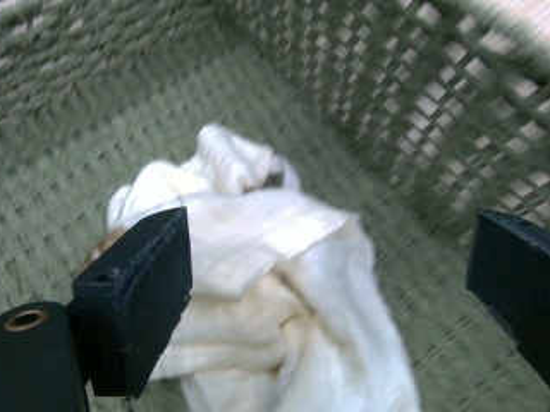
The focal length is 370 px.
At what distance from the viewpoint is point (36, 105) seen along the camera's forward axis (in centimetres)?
25.2

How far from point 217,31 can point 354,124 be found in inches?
5.27

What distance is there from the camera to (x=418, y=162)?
17.7 cm

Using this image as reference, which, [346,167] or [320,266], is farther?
[346,167]

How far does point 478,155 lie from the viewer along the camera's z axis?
143 mm

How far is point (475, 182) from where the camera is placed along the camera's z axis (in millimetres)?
152

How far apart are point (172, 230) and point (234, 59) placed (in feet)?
0.66

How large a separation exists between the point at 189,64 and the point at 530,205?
0.729 ft

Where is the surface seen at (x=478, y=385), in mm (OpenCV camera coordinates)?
(97, 85, 170)

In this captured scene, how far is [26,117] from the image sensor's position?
25.4 centimetres

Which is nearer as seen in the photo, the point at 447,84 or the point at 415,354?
the point at 447,84

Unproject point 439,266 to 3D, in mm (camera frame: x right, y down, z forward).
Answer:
(87, 32, 192)

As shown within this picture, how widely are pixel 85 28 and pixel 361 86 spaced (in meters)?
0.17

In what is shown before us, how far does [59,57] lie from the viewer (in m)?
0.24

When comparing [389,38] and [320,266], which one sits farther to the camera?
[320,266]

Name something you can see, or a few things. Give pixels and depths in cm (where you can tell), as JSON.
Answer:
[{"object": "mesh wall", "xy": [415, 110]}, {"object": "cloth", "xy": [267, 284], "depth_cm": 17.1}]

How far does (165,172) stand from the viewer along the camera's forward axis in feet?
0.67

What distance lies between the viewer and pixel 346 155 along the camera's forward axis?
220mm
